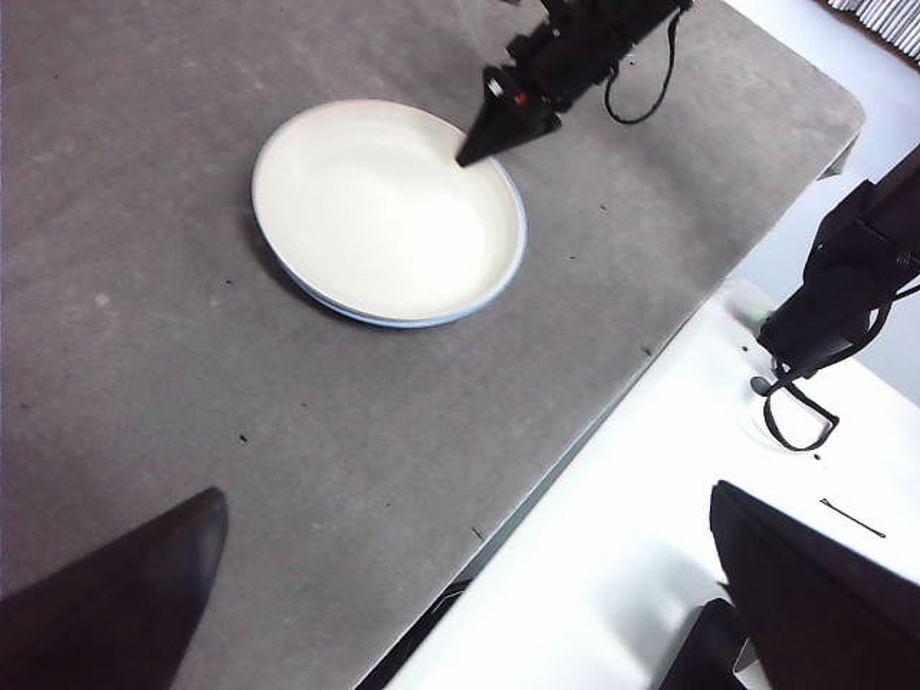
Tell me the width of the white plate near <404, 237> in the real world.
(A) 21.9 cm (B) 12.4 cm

A

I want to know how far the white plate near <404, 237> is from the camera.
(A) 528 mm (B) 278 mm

A

